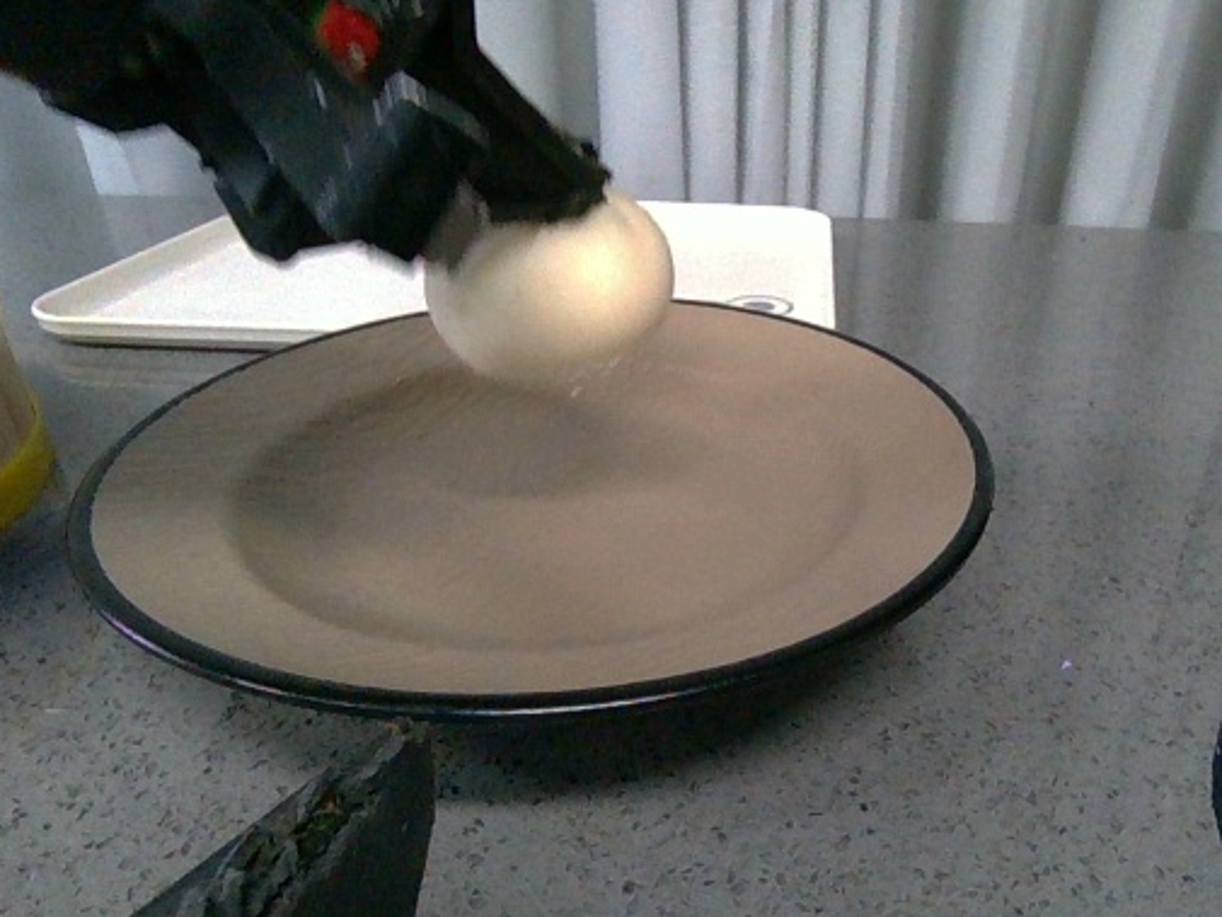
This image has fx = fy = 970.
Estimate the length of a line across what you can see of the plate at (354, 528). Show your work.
Physical size ≈ 20.6 cm
Edges: (68, 538), (991, 489)
Size in pixels = √((991 - 68)² + (538 - 489)²) = 924 px
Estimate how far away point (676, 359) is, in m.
0.330
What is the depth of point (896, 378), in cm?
29.2
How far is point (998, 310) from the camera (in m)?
0.519
